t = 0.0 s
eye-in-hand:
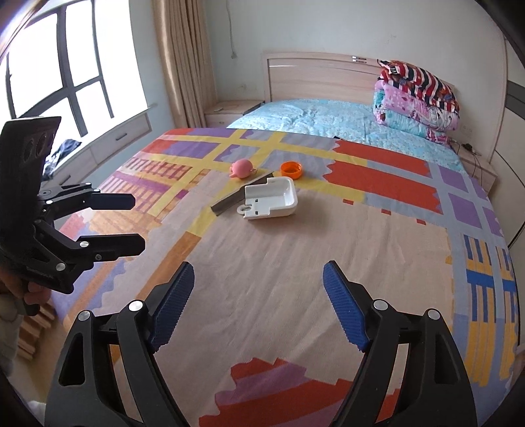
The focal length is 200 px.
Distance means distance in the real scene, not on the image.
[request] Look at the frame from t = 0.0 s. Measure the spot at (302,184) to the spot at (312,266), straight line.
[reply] roughly 0.121 meters
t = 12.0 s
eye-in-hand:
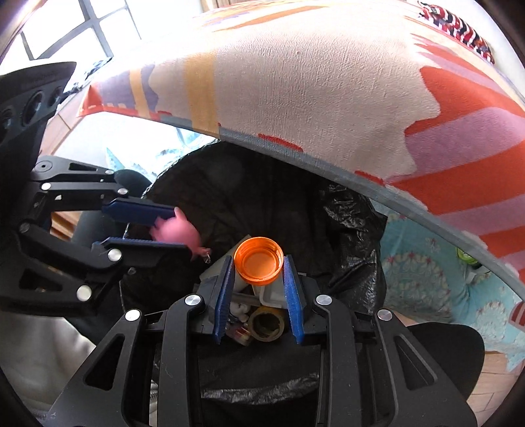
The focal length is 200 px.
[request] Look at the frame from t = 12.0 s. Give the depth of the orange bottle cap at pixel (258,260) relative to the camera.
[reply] 0.126 meters or so.
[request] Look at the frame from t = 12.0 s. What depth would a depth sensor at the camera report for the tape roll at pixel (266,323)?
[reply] The depth is 0.242 meters.
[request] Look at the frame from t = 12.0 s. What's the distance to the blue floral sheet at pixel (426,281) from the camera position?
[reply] Roughly 0.228 meters.
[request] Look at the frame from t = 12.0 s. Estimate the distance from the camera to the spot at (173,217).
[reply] Depth: 0.129 meters.
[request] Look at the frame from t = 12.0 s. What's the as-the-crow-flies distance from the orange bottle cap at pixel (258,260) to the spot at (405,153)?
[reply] The distance is about 0.102 meters.
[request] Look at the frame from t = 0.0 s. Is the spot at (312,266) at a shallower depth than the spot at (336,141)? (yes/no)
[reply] yes
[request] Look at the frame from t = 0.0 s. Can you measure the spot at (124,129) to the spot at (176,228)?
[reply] The distance is about 1.507 meters.
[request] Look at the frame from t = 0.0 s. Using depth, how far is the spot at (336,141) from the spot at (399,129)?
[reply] 1.142 meters
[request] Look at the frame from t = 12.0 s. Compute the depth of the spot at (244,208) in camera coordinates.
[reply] Depth: 0.253 meters.
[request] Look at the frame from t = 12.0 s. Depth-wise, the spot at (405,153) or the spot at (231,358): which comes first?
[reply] I'd say the spot at (405,153).
